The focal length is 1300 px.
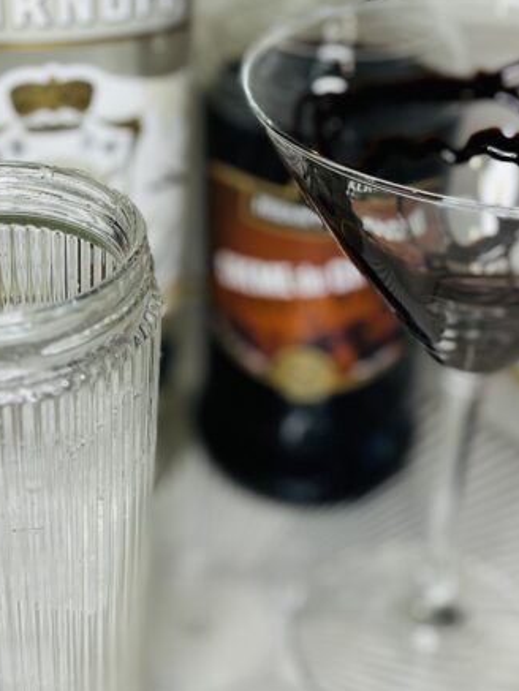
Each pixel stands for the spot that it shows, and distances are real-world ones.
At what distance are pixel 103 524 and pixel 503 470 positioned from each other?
276 mm

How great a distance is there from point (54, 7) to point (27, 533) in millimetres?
199

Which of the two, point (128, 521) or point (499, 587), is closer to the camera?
point (128, 521)

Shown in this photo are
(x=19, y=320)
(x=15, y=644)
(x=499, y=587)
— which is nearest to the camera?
(x=19, y=320)

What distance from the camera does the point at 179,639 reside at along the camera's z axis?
0.53m

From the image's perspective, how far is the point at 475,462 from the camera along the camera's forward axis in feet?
2.04

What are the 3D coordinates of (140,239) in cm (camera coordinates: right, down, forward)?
(-3, -3, 37)

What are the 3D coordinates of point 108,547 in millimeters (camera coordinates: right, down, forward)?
(-47, 62, 401)

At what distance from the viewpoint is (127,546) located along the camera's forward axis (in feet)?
1.34

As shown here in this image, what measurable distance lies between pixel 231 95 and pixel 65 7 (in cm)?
8

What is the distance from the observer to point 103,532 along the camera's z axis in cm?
40

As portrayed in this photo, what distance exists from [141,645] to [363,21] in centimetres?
25

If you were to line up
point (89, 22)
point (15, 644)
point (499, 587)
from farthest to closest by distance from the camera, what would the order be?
point (499, 587)
point (89, 22)
point (15, 644)

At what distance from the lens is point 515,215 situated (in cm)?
37

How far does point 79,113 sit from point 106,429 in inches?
6.5

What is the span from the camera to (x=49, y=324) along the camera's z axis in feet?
1.10

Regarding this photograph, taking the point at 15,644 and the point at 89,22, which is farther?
the point at 89,22

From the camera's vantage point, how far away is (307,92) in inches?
19.8

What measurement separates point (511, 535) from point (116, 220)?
29 centimetres

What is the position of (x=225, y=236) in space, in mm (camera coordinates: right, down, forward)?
(-14, -46, 538)

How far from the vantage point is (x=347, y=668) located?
1.73 feet

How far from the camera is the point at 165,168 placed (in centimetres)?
52

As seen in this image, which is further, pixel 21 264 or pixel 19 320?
pixel 21 264
